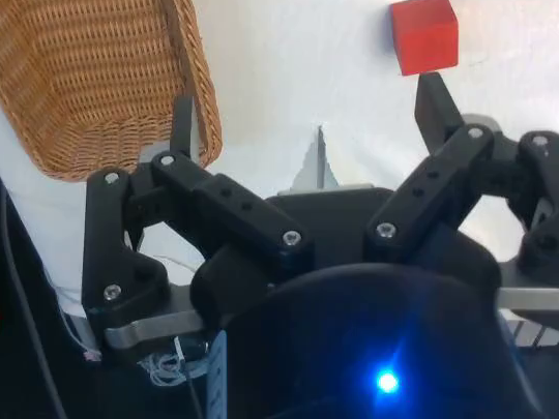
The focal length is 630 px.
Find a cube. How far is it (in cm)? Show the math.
Position in the image: (423, 33)
Edges: (393, 41), (457, 27)
Apparent size = √((457 - 393)² + (41 - 27)²) = 66 px
True size ≈ 5.4 cm
Depth = focal length × true size / apparent size = 630 × 5.4 / 66 = 51.5 cm
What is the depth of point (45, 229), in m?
0.827
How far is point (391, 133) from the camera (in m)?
0.699
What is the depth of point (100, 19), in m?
0.586
